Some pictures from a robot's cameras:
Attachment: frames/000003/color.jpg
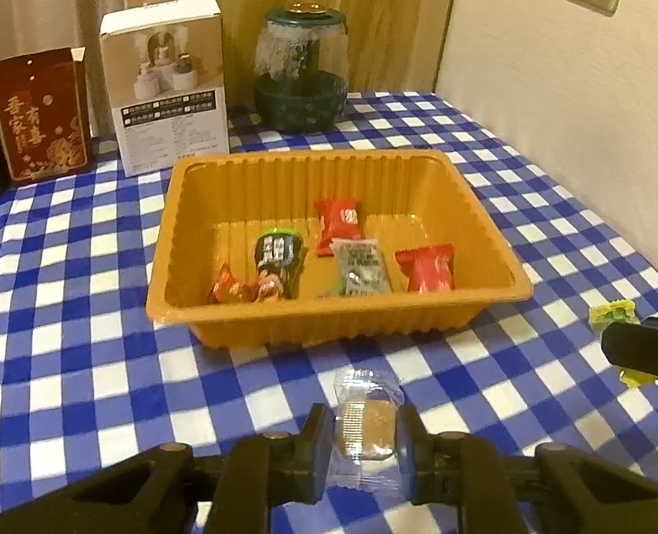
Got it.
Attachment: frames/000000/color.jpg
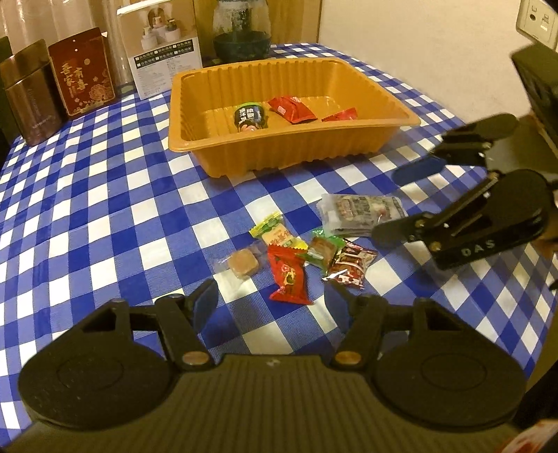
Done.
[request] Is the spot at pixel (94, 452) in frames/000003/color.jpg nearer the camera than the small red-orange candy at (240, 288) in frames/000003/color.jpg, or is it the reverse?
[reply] Closer: the spot at pixel (94, 452) in frames/000003/color.jpg
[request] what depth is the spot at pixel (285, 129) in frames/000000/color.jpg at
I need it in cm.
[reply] 21.9 cm, roughly.
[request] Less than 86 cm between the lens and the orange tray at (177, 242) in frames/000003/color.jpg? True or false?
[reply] True.
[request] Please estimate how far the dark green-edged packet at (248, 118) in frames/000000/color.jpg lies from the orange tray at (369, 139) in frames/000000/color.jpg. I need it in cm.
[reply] Straight line: 15.3 cm.
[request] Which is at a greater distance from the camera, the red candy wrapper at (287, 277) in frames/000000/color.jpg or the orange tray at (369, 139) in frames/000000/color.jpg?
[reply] The orange tray sits farther back.
